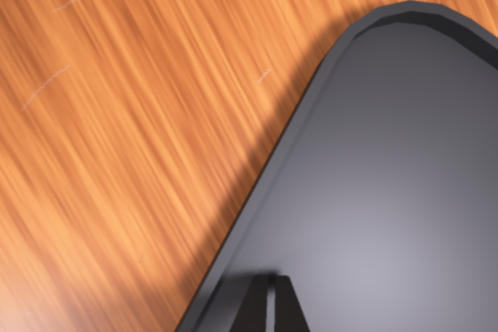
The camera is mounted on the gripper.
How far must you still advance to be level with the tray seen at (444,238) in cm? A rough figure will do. 2 cm
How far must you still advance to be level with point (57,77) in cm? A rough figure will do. 2 cm
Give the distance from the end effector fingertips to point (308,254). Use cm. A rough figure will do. 2 cm
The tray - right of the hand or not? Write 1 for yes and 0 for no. 1
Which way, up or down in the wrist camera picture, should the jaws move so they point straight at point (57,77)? Up
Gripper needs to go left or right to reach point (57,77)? Left
